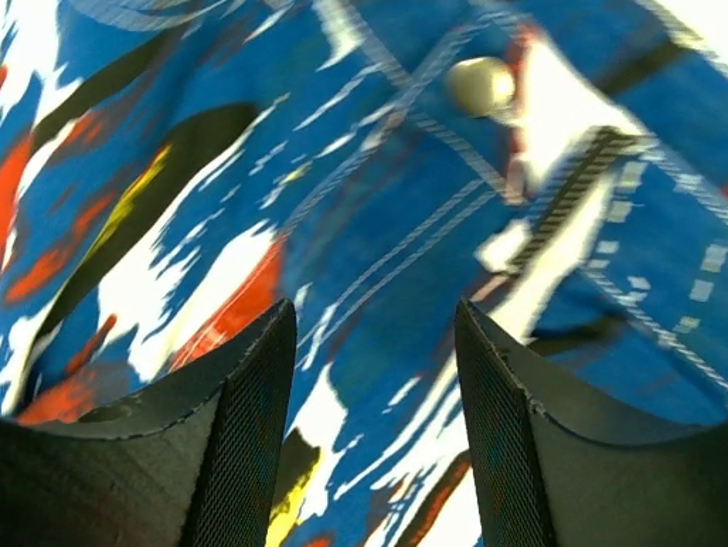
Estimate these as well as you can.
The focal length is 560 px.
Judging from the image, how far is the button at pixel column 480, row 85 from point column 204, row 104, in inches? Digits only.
4

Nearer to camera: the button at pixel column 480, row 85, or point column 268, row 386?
point column 268, row 386

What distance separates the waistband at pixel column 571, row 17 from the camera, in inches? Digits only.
6

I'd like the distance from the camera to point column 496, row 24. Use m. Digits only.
0.15

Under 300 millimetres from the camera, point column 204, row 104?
Yes

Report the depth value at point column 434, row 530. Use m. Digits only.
0.20

